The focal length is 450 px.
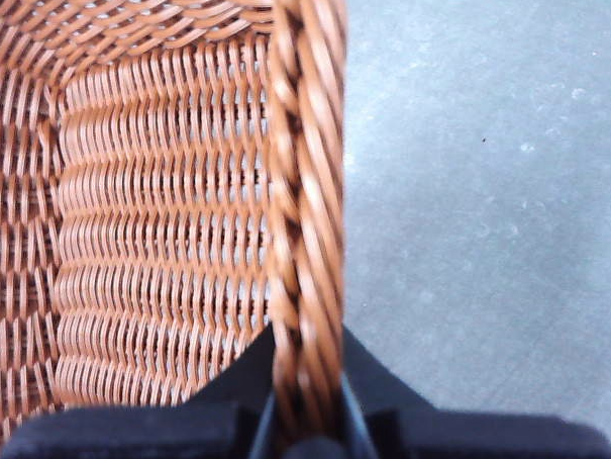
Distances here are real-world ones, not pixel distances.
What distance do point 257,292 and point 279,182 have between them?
97 mm

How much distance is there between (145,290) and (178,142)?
6.8cm

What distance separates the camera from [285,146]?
0.090 meters

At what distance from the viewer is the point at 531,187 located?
428mm

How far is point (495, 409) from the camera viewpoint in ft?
1.172

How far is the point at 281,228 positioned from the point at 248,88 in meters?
0.120

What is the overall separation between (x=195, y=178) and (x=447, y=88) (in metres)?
0.377

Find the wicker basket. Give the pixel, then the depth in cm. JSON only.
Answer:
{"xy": [304, 245], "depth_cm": 8.9}

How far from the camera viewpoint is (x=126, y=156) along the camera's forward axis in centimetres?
21.6

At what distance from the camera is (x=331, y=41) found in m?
0.086

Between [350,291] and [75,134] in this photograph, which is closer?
[75,134]

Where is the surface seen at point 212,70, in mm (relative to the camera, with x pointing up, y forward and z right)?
(69, 199, -40)

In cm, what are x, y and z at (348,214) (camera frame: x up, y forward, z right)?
(1.4, 44.4, 4.3)

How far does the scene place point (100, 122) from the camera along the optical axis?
224 mm

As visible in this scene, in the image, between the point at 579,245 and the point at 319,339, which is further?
the point at 579,245

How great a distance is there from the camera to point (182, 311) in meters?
0.197

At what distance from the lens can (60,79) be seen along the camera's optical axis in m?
0.235

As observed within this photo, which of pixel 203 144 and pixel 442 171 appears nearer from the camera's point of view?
pixel 203 144
